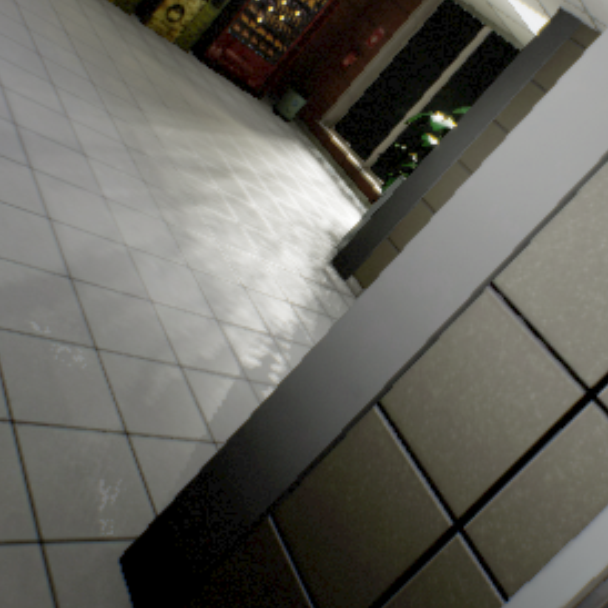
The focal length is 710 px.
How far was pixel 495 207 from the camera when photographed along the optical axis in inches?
80.0

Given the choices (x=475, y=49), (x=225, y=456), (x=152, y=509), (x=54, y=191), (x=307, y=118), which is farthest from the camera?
(x=307, y=118)

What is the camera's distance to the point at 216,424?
12.2ft

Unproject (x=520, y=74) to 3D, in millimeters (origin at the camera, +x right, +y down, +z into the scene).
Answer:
(2005, -2135, 6133)

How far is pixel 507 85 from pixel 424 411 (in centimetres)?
499

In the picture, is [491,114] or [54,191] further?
[491,114]

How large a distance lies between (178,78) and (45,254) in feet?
17.7

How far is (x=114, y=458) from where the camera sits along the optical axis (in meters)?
3.07

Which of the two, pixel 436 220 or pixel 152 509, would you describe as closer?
pixel 436 220

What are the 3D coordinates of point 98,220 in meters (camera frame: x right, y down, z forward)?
(-1.21, -0.54, 4.48)

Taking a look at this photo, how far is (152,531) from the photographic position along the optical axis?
2646mm

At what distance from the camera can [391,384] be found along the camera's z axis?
7.09ft

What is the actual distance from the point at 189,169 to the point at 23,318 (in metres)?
3.26

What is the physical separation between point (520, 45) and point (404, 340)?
8654mm

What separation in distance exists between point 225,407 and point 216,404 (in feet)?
0.20

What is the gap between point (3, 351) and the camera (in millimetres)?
3099

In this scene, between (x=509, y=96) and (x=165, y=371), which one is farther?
(x=509, y=96)

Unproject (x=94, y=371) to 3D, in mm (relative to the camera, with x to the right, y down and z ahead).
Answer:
(-900, 268, 3387)

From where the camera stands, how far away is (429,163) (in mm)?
6589

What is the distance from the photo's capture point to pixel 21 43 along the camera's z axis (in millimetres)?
5867

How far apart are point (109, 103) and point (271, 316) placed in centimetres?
256

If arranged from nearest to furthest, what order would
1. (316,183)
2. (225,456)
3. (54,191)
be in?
(225,456), (54,191), (316,183)

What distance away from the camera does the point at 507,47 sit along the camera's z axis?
9755 millimetres
